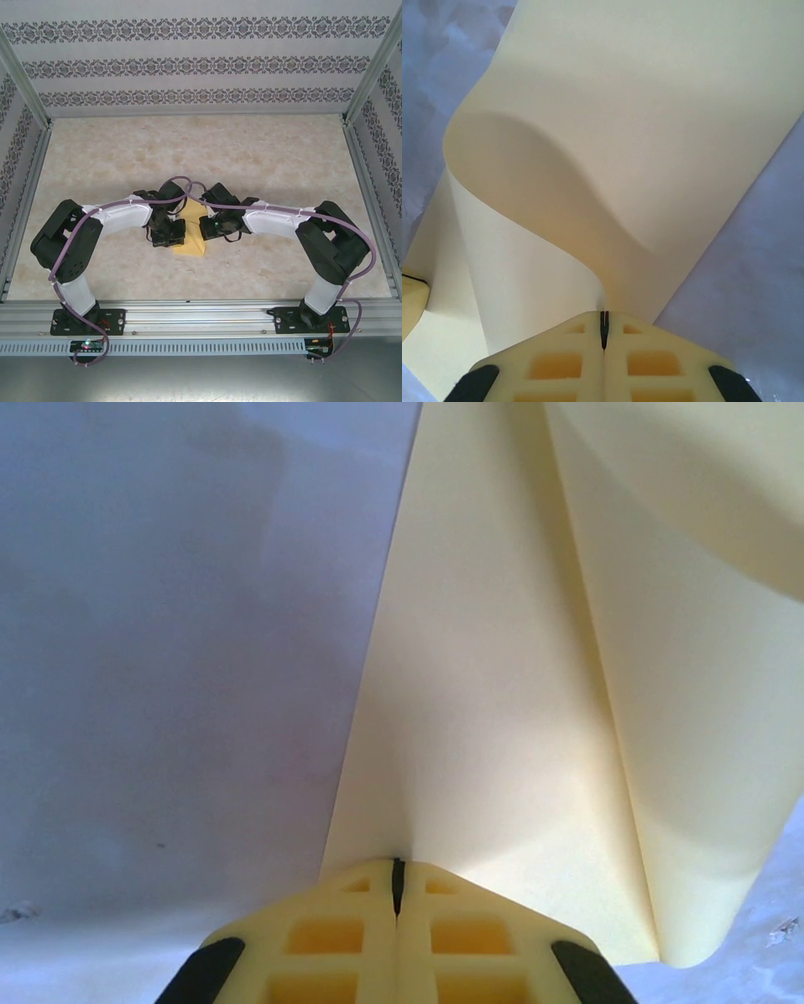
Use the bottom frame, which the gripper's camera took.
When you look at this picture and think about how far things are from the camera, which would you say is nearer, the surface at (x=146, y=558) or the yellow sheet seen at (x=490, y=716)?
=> It's the surface at (x=146, y=558).
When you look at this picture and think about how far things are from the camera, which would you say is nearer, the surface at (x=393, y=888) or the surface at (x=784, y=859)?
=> It's the surface at (x=393, y=888).
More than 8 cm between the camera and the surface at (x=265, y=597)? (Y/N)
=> N.
